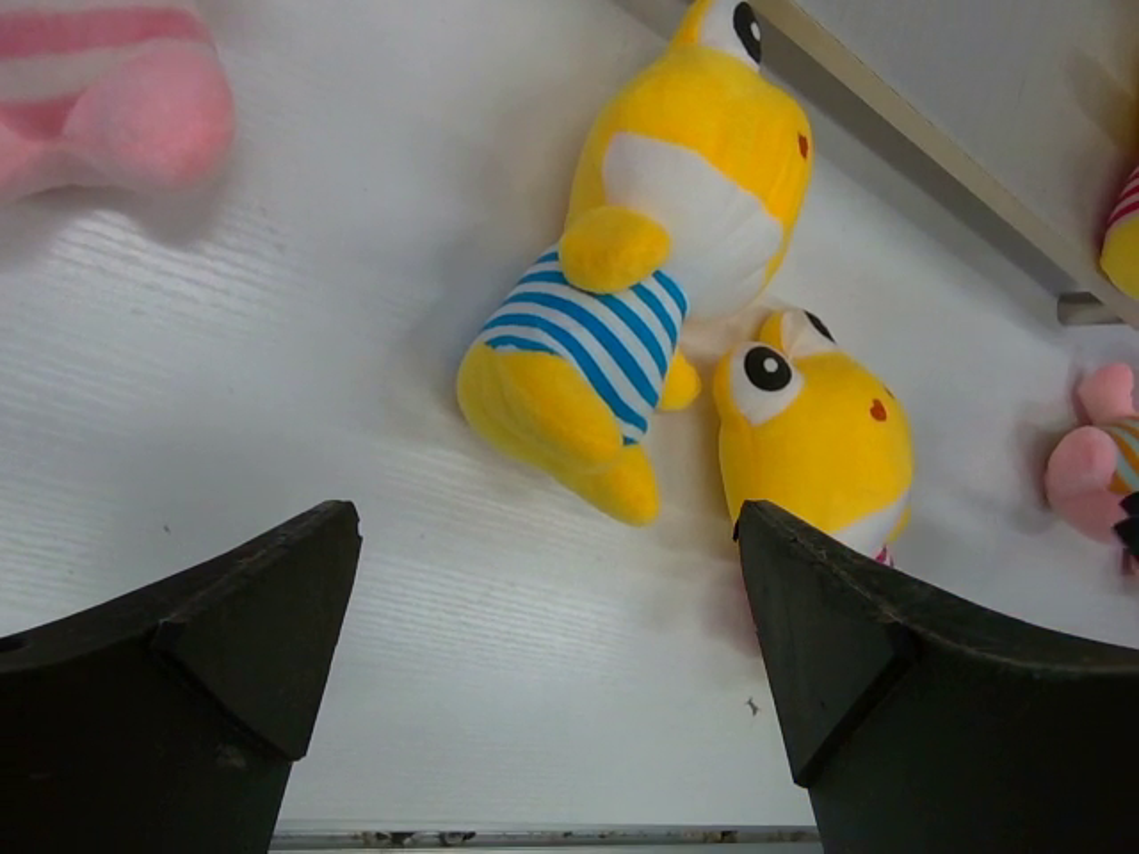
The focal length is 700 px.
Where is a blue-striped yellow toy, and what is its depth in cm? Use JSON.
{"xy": [694, 168], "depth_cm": 23.7}
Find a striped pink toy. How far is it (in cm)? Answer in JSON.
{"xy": [116, 98], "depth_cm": 17.2}
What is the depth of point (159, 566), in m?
0.246
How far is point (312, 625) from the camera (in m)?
0.124
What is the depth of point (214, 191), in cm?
24.2
